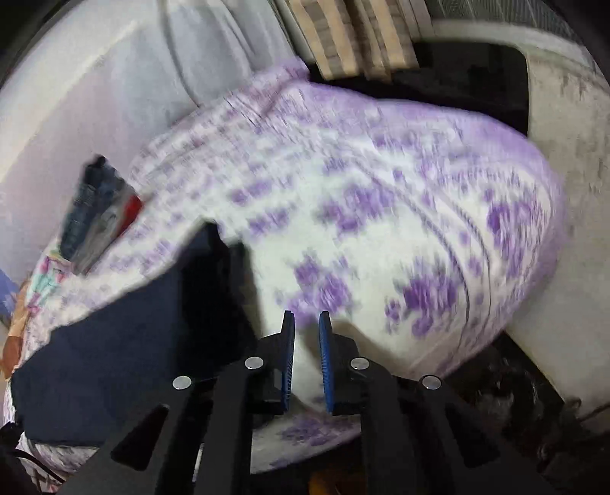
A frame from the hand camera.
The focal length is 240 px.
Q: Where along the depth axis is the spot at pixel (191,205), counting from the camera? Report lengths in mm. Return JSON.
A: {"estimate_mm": 353}
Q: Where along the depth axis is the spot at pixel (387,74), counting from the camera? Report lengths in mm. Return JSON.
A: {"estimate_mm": 460}
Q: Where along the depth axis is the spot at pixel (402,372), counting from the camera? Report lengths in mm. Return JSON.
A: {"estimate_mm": 123}
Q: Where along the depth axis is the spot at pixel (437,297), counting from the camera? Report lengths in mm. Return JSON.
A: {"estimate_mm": 128}
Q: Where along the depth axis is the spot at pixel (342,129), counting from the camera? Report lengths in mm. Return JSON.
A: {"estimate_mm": 359}
